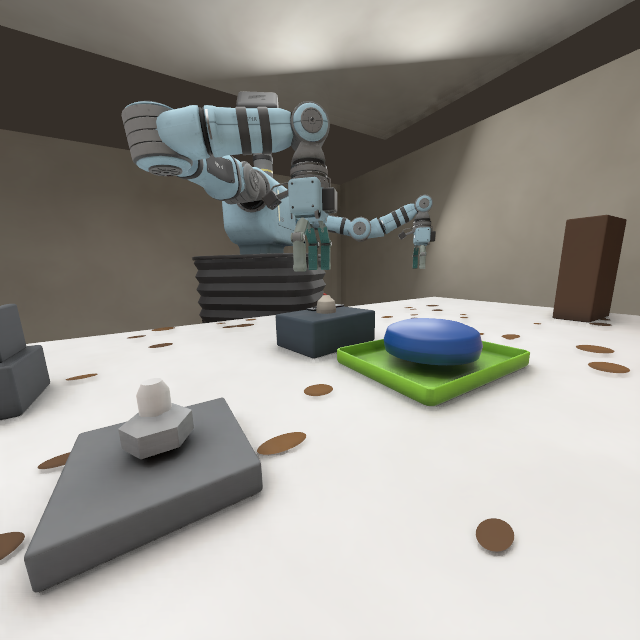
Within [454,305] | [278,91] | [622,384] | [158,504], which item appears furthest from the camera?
[278,91]

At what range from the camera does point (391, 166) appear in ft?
6.341

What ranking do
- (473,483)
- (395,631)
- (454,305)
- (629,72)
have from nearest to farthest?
(395,631) → (473,483) → (454,305) → (629,72)

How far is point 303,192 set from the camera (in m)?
0.436

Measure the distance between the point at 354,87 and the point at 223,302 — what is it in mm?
1478

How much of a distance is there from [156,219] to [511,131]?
2.054m

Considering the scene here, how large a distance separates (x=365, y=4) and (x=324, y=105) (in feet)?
2.185

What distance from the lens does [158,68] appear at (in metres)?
1.332

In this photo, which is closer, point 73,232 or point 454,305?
point 454,305

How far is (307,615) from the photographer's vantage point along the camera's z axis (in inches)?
3.70

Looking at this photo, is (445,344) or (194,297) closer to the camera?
(445,344)

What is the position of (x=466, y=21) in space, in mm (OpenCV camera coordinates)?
(599, -1220, 1111)

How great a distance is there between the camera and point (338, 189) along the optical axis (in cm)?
244.8

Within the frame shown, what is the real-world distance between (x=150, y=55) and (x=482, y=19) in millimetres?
1447

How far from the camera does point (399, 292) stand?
2.007 metres

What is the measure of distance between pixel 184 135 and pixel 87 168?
174.6 centimetres

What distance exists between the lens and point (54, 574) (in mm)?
103

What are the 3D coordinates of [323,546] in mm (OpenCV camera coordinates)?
(2, 98, 117)

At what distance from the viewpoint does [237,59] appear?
4.220 ft

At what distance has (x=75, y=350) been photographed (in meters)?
0.419

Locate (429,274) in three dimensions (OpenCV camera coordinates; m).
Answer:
(0.714, -0.297, 1.772)

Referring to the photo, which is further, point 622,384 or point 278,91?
point 278,91

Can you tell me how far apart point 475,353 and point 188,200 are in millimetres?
2079
